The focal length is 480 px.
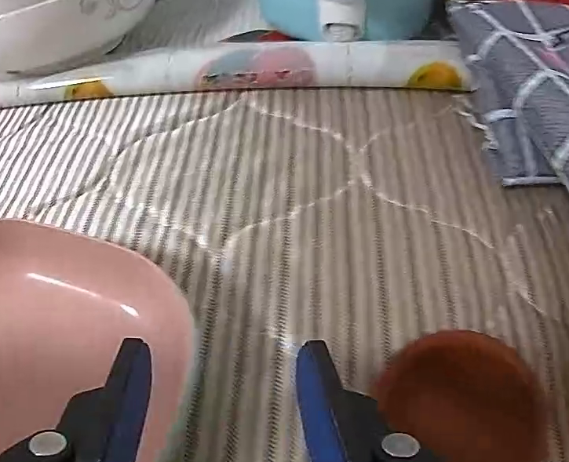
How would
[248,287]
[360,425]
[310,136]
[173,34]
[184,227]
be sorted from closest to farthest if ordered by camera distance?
1. [360,425]
2. [248,287]
3. [184,227]
4. [310,136]
5. [173,34]

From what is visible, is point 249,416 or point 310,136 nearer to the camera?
point 249,416

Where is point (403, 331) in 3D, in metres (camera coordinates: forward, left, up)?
(0.212, -0.055, -0.045)

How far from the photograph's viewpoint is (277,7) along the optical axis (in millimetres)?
348

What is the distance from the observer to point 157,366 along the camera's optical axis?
0.179m

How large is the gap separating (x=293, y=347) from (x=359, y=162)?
12.5 centimetres

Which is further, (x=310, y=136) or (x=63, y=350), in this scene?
(x=310, y=136)

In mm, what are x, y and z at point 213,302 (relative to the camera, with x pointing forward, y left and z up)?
(226, 33, -34)

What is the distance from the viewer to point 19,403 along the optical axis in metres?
0.177

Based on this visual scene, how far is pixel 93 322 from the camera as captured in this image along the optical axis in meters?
0.198

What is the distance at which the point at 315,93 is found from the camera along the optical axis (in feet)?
1.070

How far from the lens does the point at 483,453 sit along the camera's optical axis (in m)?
0.158

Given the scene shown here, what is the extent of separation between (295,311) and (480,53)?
0.191m

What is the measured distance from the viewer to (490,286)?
8.89 inches

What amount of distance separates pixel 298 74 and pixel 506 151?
0.144 m

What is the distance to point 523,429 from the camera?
0.513ft

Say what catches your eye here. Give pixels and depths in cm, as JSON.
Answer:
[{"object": "brown bowl", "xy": [462, 402], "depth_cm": 17.5}, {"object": "pink squarish plate", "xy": [27, 340], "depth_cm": 19.5}]

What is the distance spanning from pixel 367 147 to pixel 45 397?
0.226 m
